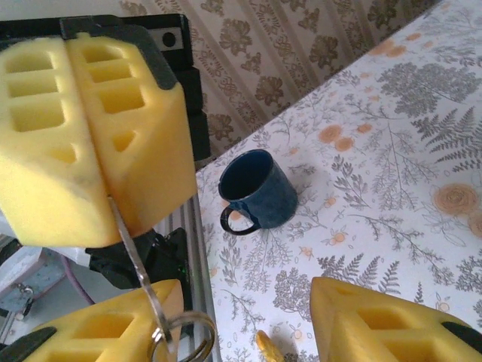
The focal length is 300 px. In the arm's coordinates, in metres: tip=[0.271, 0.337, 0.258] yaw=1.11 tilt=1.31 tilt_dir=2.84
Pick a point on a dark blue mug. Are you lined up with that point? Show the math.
Dark blue mug: pixel (260, 188)
Where the gripper would land, going straight down: (246, 292)
Gap right in the image ≈ -0.069 m (measured in the arm's xy plane; from this camera angle, the point appears right of the landing spot)
Gap up in the image ≈ 0.220 m
Image right, in the arm's axes = (cos(yaw), sin(yaw)) = (cos(1.11), sin(1.11)) = (0.445, 0.896)
Image up, in the arm's axes = (-sin(yaw), cos(yaw)) = (-0.896, 0.445)
Move = gap right × image right + gap up × image up = -0.069 × (0.445, 0.896) + 0.220 × (-0.896, 0.445) = (-0.228, 0.036) m
Target = tip + move = (0.271, 0.337) + (-0.228, 0.036) = (0.043, 0.373) m
Distance to move = √((-0.228)² + 0.036²) = 0.231 m
Lined up (within 0.02 m)? 0.231 ≥ 0.02, so no
